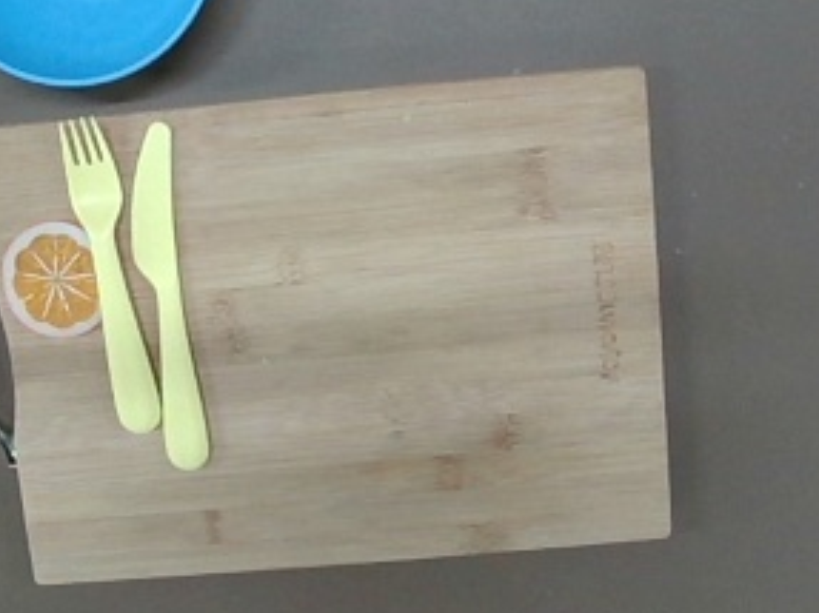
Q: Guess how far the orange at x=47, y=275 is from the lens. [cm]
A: It's 54.2 centimetres away.
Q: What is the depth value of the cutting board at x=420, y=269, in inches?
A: Estimated at 21.3 inches.
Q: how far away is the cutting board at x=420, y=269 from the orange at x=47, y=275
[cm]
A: Roughly 18.3 centimetres.
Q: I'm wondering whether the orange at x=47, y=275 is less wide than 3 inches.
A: yes
